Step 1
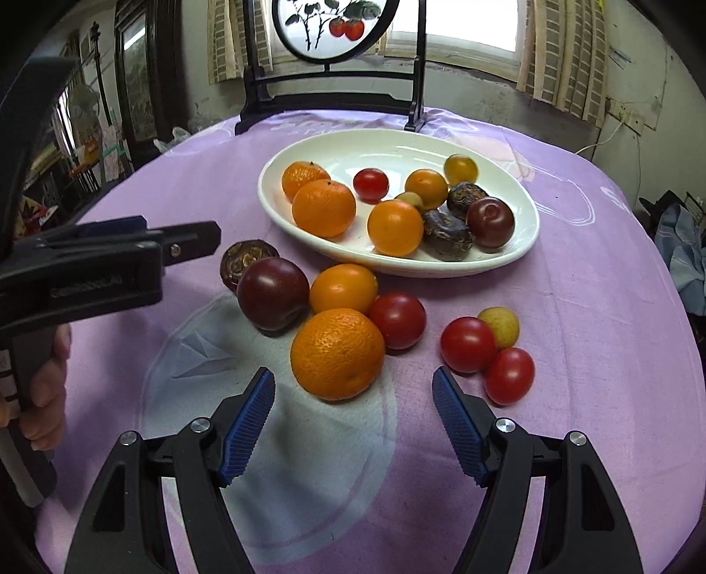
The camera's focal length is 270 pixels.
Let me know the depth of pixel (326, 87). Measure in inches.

34.8

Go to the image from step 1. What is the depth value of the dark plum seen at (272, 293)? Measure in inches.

5.4

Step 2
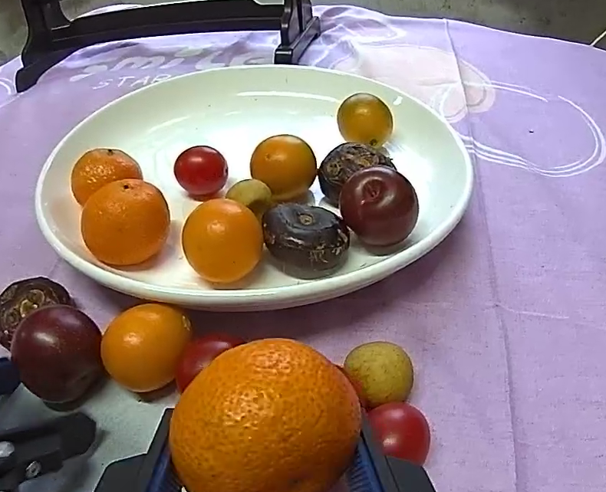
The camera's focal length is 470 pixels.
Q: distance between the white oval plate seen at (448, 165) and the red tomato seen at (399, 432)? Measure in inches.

6.9

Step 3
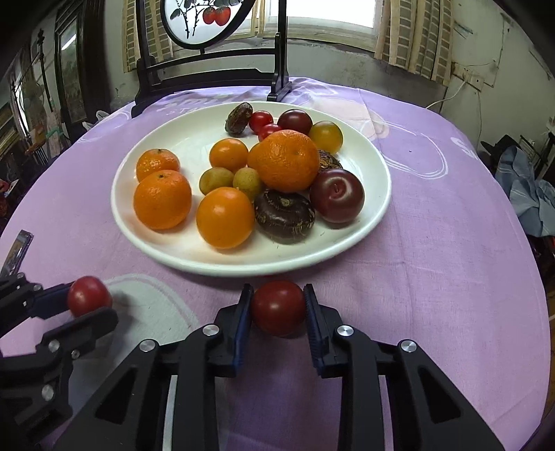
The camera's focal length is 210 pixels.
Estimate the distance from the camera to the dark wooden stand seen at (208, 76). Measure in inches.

13.7

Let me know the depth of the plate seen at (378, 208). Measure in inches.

5.4

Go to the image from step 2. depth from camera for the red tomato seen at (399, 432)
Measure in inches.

5.7

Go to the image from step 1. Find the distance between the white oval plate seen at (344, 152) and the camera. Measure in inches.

11.2

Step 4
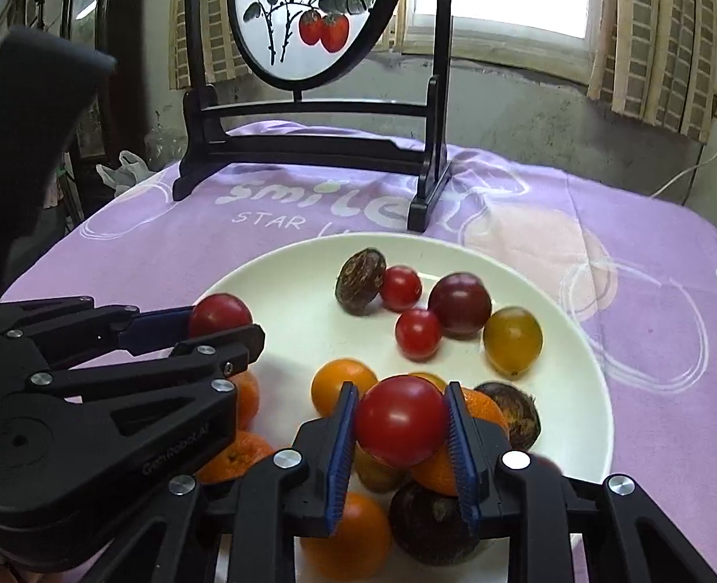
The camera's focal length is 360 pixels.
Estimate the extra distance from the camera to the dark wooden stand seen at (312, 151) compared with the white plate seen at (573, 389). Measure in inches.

9.6

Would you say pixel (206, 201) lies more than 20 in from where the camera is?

no

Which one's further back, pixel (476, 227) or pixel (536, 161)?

pixel (536, 161)

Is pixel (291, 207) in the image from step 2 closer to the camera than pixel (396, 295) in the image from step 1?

no

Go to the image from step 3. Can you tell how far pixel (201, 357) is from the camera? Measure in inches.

2.5

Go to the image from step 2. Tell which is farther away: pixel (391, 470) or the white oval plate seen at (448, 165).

white oval plate seen at (448, 165)

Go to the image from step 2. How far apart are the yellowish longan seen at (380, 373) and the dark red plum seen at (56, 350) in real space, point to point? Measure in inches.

4.9

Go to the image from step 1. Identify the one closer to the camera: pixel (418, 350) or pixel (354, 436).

pixel (354, 436)

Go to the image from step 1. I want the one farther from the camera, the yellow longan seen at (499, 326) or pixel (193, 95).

pixel (193, 95)

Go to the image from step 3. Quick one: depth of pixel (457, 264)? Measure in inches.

5.4

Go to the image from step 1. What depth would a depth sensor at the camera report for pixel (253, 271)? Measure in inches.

5.6

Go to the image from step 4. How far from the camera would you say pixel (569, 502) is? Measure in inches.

2.4

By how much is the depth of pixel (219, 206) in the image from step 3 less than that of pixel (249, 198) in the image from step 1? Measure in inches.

5.3

